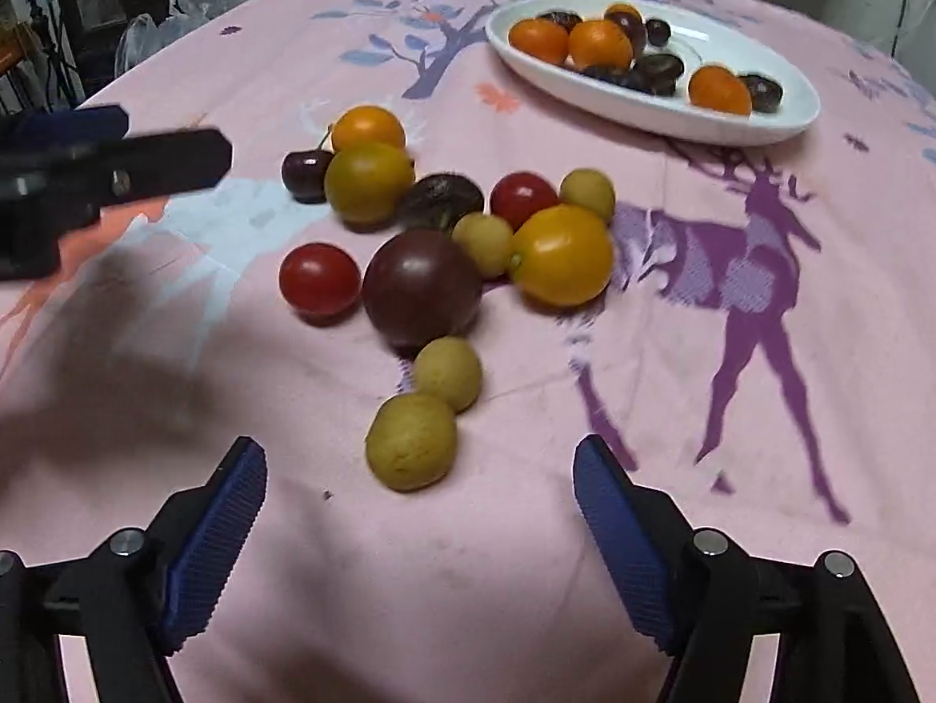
- To slide the yellow fruit at pixel x=564, y=256 horizontally in the image until it touches the red tomato at pixel x=319, y=279, which way does the yellow fruit at pixel x=564, y=256 move, right or left?
- Left
- Which side edge of the image does the yellow fruit at pixel x=564, y=256 fail to be nearer to than the red tomato at pixel x=319, y=279, left or right?
- Left
